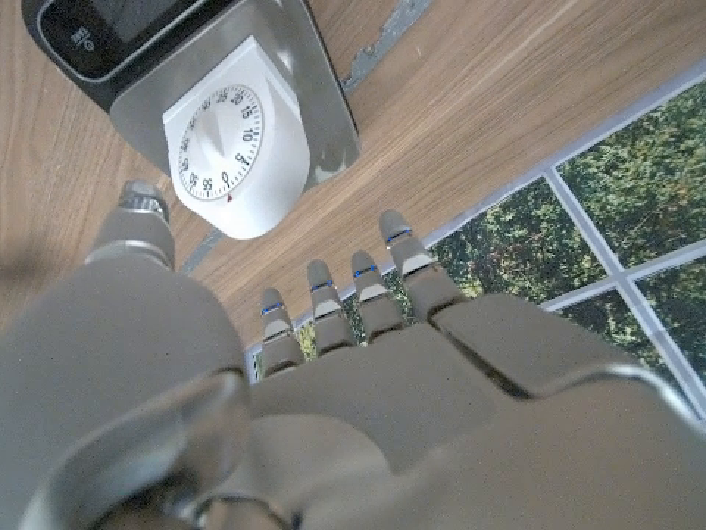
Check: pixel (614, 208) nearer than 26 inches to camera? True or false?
true
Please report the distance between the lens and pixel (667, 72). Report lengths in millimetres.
366 millimetres
